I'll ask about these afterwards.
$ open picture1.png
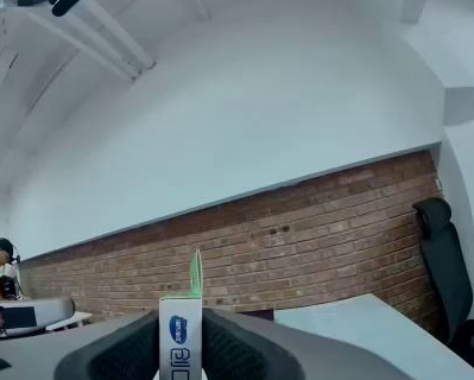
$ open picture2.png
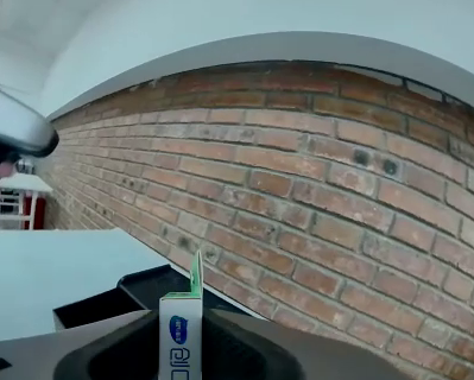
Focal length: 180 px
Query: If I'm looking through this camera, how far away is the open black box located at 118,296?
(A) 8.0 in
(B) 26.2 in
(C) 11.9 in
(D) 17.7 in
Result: A
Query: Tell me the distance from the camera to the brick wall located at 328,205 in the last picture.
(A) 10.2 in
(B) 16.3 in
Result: B
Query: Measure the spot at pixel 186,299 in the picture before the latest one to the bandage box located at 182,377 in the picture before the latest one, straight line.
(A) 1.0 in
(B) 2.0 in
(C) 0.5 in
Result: B
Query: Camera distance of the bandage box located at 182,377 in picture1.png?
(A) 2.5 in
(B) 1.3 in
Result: A
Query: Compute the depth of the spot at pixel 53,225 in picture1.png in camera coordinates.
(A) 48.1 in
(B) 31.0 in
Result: A
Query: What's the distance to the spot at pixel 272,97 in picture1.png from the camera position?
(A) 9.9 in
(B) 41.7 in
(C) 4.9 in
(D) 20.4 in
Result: B
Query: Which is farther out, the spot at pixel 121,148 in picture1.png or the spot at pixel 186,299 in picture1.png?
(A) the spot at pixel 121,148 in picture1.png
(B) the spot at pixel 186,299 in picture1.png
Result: A
